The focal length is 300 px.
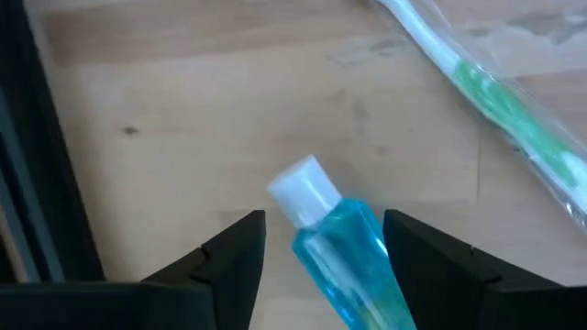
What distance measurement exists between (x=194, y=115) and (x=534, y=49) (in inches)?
5.29

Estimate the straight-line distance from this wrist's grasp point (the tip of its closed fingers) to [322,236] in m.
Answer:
0.017

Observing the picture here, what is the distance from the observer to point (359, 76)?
116mm

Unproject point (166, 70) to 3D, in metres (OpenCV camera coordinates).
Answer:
(-0.056, -0.043, 0.129)

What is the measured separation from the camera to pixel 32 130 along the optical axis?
0.131 m

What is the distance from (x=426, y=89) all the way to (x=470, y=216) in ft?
0.184

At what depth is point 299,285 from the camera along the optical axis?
143 mm

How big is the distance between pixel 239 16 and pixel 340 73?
47 millimetres

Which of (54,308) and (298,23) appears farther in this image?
(298,23)

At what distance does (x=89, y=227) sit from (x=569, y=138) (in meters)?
0.214

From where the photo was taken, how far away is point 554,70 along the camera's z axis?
0.106 m

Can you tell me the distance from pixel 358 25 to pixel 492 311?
0.100 meters

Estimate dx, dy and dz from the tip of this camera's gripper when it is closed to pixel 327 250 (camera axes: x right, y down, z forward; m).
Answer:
(0.003, 0.016, 0.015)

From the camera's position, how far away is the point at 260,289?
0.147 meters

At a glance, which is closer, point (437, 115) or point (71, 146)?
point (437, 115)

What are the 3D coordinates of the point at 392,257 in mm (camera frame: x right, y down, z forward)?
(32, 30, 99)

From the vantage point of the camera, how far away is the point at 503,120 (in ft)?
0.354

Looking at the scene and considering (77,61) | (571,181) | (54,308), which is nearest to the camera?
(54,308)

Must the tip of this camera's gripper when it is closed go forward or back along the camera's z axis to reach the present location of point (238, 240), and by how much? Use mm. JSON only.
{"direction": "back", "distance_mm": 30}

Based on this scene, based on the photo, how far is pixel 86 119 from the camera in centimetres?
14.1

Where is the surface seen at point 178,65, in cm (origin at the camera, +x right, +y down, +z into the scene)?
(-5.1, -4.4, 12.8)

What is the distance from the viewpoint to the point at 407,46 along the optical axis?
110 millimetres

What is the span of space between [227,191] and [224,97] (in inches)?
1.66

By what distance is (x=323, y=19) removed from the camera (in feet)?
0.375

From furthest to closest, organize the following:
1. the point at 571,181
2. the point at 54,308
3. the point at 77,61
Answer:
the point at 77,61, the point at 571,181, the point at 54,308

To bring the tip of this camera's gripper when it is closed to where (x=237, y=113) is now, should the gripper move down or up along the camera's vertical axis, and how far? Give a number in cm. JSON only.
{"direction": "up", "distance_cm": 4.3}
